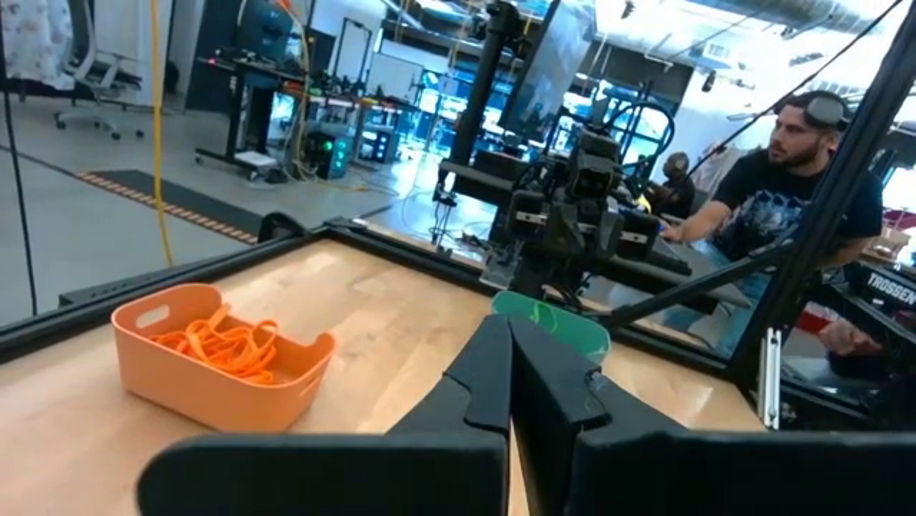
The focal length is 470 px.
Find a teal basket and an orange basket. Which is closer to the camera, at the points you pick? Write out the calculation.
Teal basket: at (574, 330), depth ≈ 63.2 cm
Orange basket: at (236, 406), depth ≈ 32.6 cm
Comparison: 32.6 < 63.2
Closer to the camera: orange basket
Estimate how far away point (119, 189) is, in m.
2.894
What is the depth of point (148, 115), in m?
4.997
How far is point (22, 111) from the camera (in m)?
3.817
